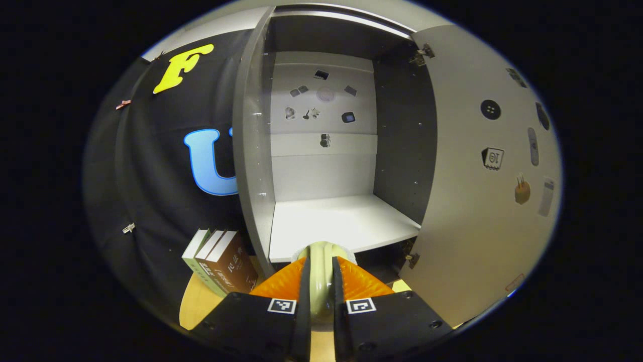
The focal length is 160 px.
Farther one, the grey cabinet near [253, 151] or the surface at [216, 126]? Answer in a sentence.
Answer: As for the grey cabinet near [253, 151] and the surface at [216, 126], the farther away is the surface at [216, 126].
Tell which is farther away: the surface at [262, 122] or the surface at [197, 155]. Answer in a sentence.
Answer: Given the surface at [262, 122] and the surface at [197, 155], the farther one from the lens is the surface at [197, 155].
Is the surface at [378, 107] nearer the camera than the surface at [356, 218] is?
Answer: no
